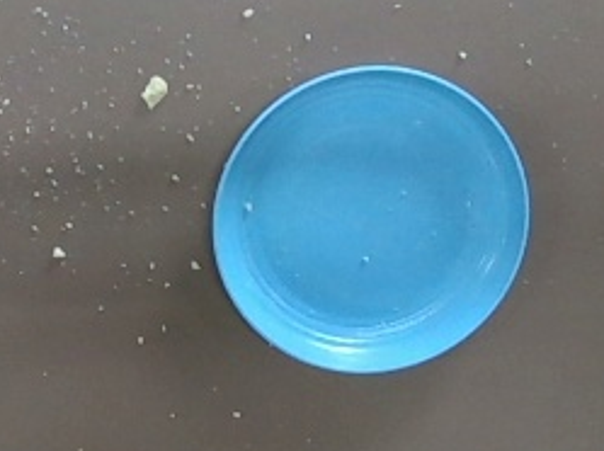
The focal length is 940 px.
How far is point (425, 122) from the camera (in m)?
0.582
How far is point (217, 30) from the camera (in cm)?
58.0
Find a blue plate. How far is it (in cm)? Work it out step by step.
Pixel: (369, 221)
Edges: (214, 219), (527, 219)
Size in pixels = 527 − 214 = 313 px
Physical size ≈ 19.6 cm
Distance from the camera = focal length × physical size / size in pixels = 940 × 19.6 / 313 = 58.9 cm
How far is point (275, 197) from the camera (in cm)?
59.7
